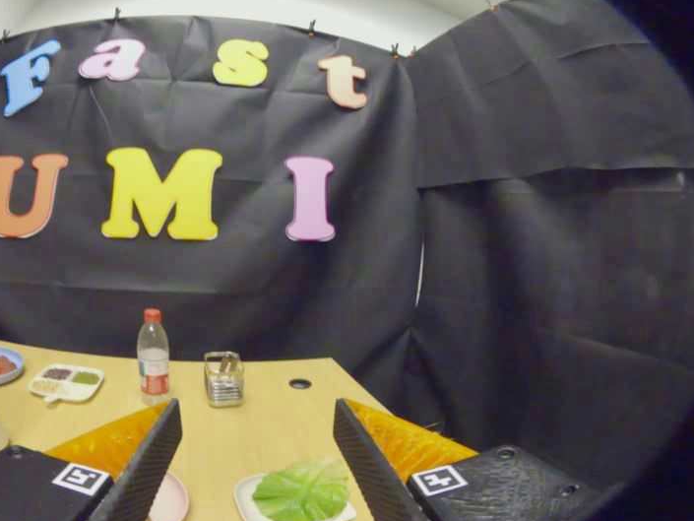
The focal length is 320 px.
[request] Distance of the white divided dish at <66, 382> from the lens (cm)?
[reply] 42.1 cm from the camera.
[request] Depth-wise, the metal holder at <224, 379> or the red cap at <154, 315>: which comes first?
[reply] The red cap sits closer.
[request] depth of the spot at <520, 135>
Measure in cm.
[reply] The spot at <520, 135> sits about 74.7 cm away.
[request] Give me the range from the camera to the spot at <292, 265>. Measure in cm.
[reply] Somewhere near 100.5 cm.
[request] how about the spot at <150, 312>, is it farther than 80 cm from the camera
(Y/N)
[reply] N
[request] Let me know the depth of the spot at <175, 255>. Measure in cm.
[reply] Somewhere near 82.7 cm.
